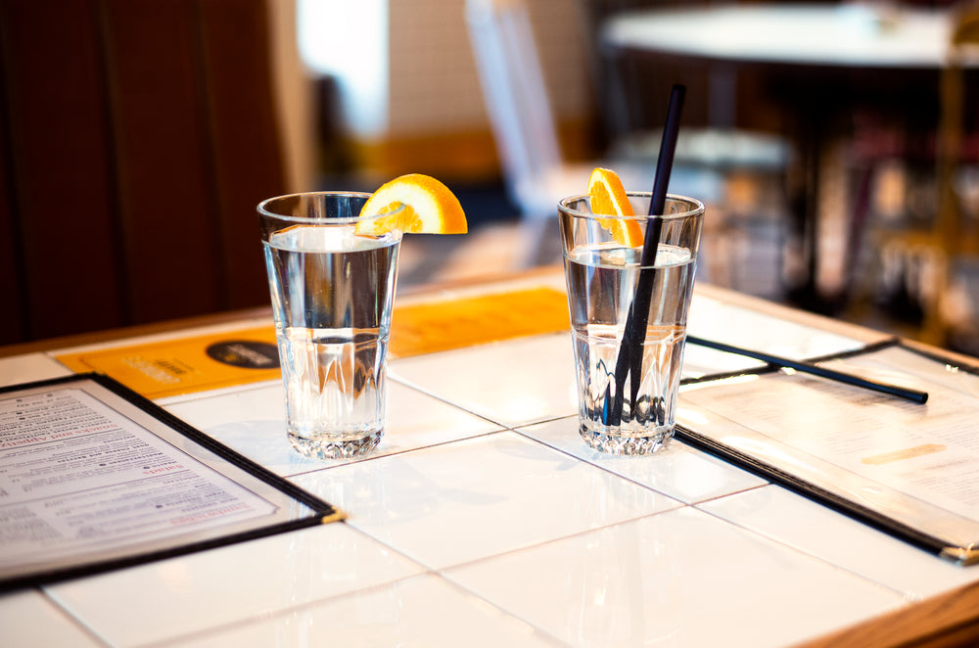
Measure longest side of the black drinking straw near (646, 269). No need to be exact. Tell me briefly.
The estimated length of the black drinking straw near (646, 269) is 18 centimeters.

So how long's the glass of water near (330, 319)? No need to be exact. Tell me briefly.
In real life, the glass of water near (330, 319) is about 14 centimeters long.

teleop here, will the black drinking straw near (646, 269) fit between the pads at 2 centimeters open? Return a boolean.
True

